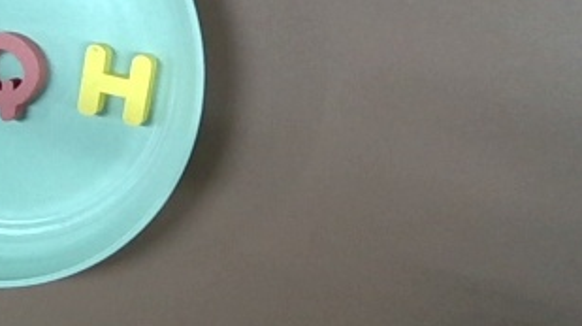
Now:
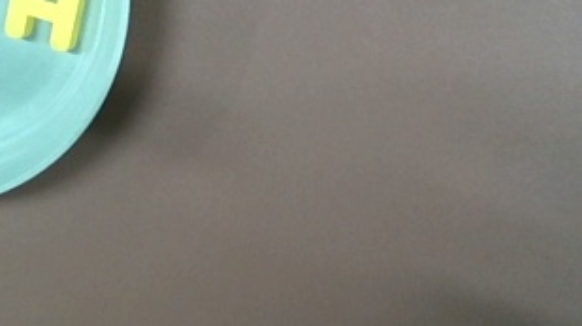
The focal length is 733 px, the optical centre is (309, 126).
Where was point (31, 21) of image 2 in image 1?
[103, 97]
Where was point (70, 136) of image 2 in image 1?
[148, 211]
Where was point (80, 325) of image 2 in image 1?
out of view
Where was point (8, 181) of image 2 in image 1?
[87, 258]
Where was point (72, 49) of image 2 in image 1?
[145, 123]
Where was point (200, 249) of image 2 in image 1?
[279, 313]
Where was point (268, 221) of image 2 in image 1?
[346, 281]
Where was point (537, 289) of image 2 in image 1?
out of view
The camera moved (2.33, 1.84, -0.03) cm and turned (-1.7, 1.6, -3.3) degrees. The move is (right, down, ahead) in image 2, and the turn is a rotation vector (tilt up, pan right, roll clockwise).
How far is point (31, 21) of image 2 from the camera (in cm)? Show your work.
Match in image 1: (103, 97)
Lens distortion: small
Without the rotation = (103, 97) rotated by (1.7, -1.6, 3.3) degrees = (83, 62)
Shift in x = 83 - 31 = 52 px
Pixels from centre = 83 - 309 = -226 px
Depth = (focal length × move right - pixels from centre × move ahead) / shift = (733 × 2.33 - (-226) × (-0.03)) / 52 = (1707.89 - 6.78) / 52 = 1701.11 / 52 = 32.7 cm
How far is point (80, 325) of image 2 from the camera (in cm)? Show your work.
Match in image 1: out of view, so can't triangulate
Estimated depth ≈ 36.3 cm
